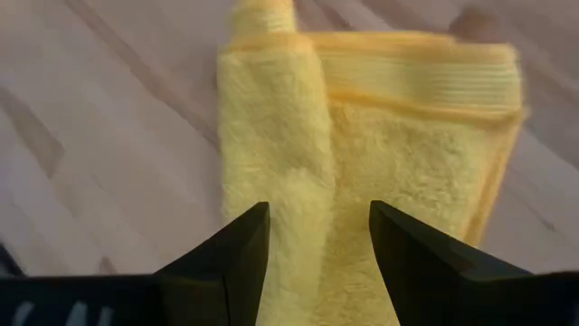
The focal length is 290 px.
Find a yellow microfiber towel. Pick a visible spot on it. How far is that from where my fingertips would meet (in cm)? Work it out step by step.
Where the fingertips would meet: at (322, 214), depth ≈ 10.9 cm
Yellow microfiber towel: at (371, 116), depth ≈ 11.8 cm
Ahead = object depth − fingertip depth = 11.8 − 10.9 = 0.9 cm
Right of the fingertips ≈ 2.0 cm
Down from the fingertips ≈ -3.8 cm
Total distance = √(ahead² + right² + down²) = √(0.9² + 2.0² + (-3.8)²) = 4.4 cm
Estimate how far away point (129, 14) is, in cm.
16.2
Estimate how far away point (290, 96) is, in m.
0.122
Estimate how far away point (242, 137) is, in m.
0.136
